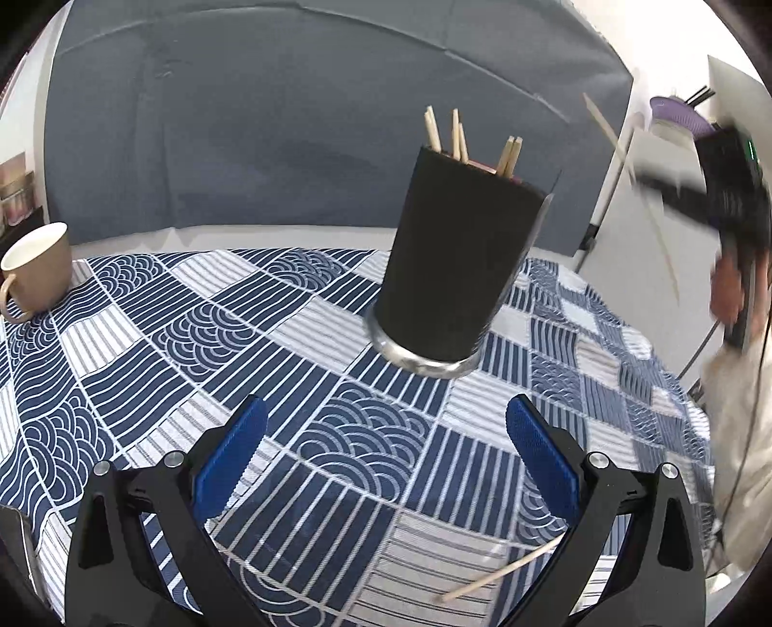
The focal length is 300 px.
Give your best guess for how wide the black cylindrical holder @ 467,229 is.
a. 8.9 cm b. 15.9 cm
a. 8.9 cm

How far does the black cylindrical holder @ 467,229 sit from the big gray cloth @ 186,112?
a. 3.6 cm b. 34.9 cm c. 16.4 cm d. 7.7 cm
b. 34.9 cm

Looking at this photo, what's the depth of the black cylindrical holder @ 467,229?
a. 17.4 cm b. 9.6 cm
a. 17.4 cm

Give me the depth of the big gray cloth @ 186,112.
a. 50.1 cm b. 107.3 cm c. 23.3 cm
c. 23.3 cm

